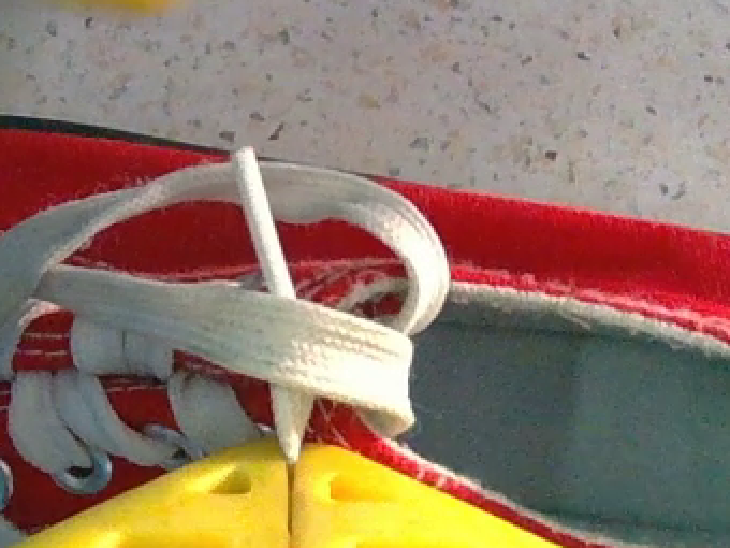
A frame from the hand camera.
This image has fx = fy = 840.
From the camera's point of view, is the surface at (688, 542) or the surface at (346, 506) farther away? Reply in plain English.

I think the surface at (688, 542).

Report the depth value at the surface at (488, 282). Reply in plain English.

I'd say 11.0 centimetres.

Camera-to-surface at (621, 119) range? Reply in plain English.

Somewhere near 16.9 centimetres.

I want to know how far the surface at (185, 415) is from the camera. Reply in plain English.

The camera is 10.2 centimetres from the surface at (185, 415).

What's the camera's distance to the surface at (494, 501)? Reply in plain English.

It's roughly 11.3 centimetres from the lens.

Could you work out the distance between the surface at (185, 415) and the surface at (494, 501)? Reply in plain English.

Around 4.1 centimetres.

How far from the surface at (621, 119) is the surface at (346, 506)? Reply in plain English.

I get 11.7 centimetres.

